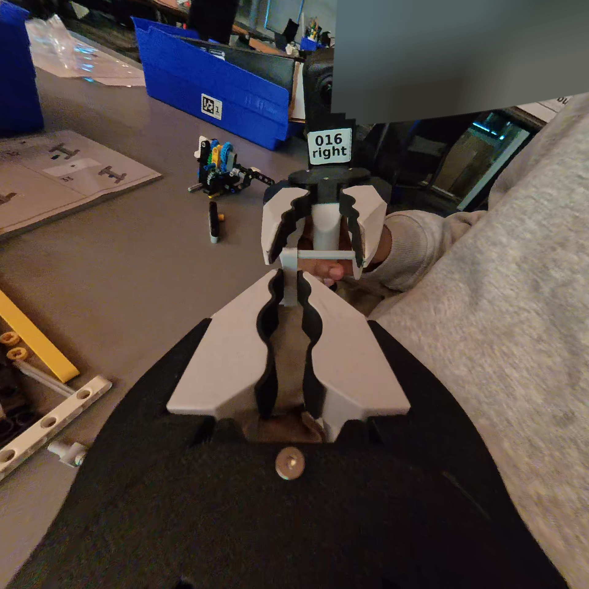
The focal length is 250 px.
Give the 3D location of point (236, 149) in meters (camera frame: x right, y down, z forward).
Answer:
(-0.104, -0.261, 0.446)

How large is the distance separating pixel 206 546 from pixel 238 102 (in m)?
0.573

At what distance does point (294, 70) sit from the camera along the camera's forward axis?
44.3cm

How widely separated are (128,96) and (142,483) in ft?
2.051

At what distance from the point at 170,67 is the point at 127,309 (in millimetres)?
499

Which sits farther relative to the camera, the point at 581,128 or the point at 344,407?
the point at 581,128

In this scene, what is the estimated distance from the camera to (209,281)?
220mm

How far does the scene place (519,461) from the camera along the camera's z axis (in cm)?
11.8

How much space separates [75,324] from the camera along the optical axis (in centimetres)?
16.0

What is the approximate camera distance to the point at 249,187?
36.5cm

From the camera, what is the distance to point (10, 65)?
0.779 ft

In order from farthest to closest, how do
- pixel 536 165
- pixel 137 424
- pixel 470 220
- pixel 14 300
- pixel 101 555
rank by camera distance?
1. pixel 470 220
2. pixel 536 165
3. pixel 14 300
4. pixel 137 424
5. pixel 101 555

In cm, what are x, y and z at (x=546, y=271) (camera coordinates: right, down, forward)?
(14.3, -1.3, 14.1)

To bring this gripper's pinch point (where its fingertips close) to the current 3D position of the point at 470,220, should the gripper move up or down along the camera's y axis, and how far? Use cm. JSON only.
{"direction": "up", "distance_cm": 7.1}

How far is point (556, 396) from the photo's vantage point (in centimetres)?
12.2

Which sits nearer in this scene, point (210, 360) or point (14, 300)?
point (210, 360)

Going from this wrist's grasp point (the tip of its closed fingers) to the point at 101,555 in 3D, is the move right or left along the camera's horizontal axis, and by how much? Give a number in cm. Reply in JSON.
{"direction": "left", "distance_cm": 3.1}

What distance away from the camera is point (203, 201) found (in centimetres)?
30.2

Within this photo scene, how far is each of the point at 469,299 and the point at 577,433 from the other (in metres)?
0.087

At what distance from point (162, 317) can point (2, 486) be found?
10.5cm

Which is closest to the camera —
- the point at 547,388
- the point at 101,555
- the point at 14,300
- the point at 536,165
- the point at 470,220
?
the point at 101,555

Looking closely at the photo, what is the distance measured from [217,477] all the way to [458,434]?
5.5cm

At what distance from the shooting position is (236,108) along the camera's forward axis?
0.457 m

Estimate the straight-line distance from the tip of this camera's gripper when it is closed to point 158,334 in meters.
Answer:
0.106

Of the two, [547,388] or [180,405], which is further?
[547,388]

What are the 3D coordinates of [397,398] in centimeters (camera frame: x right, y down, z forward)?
(2.8, 2.8, 6.7)

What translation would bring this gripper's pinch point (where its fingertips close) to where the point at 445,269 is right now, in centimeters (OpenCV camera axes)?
(12.6, -0.7, 5.3)
